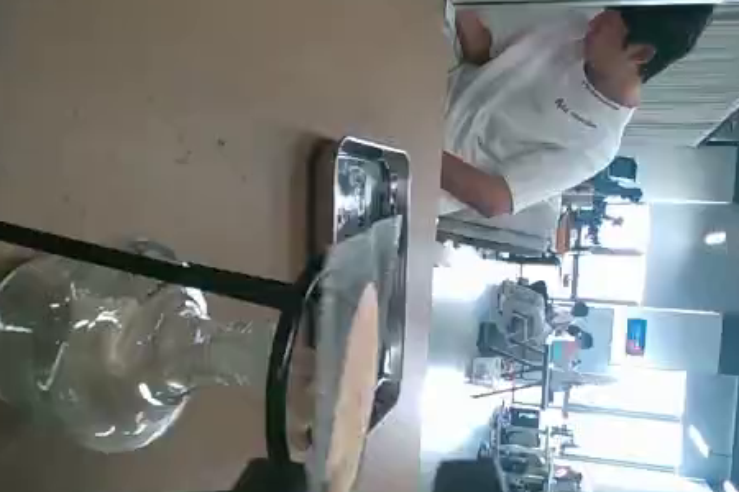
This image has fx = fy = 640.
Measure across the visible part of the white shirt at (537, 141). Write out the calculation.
Physical span ~ 52.2 cm
Opposite edges: (532, 231), (545, 25)
Span in pixels = sqrt((545 - 532)**2 + (231 - 25)**2) = 206 px
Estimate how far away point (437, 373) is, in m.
4.693
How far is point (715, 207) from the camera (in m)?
5.628
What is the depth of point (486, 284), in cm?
612.2
